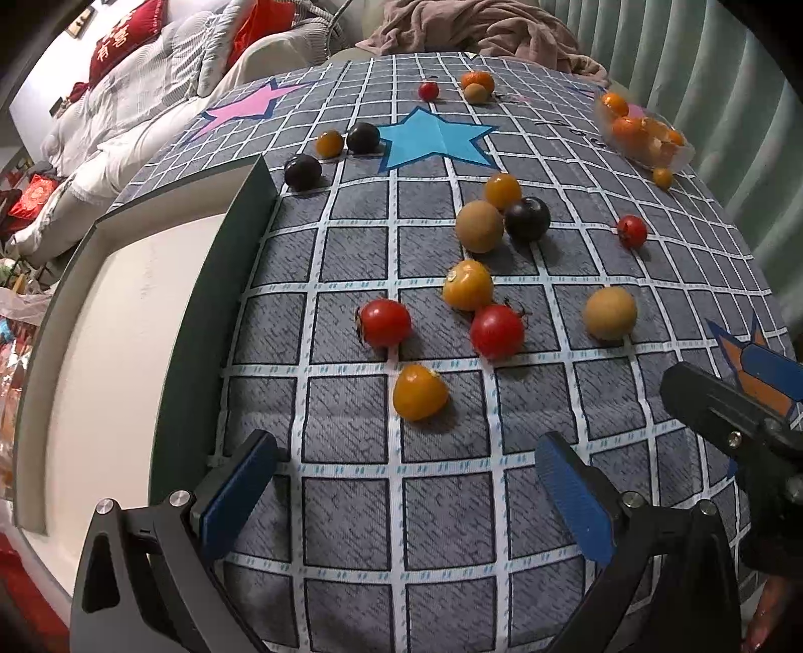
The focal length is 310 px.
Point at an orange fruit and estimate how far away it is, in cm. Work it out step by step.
Position in the image: (419, 392)
Edges: (407, 420), (432, 370)
Size in pixels = sqrt((432 - 407)**2 + (420 - 370)**2) = 56 px
Actual size ~ 2.1 cm
Distance = focal length * actual size / size in pixels = 310 * 2.1 / 56 = 11.6 cm
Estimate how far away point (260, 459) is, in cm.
9.2
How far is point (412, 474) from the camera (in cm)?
10.8
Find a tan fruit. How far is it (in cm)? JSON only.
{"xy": [479, 226], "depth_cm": 13.7}
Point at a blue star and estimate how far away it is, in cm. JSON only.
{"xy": [431, 137], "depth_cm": 21.2}
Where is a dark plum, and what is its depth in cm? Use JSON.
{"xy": [527, 218], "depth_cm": 14.0}
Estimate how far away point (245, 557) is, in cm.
9.3
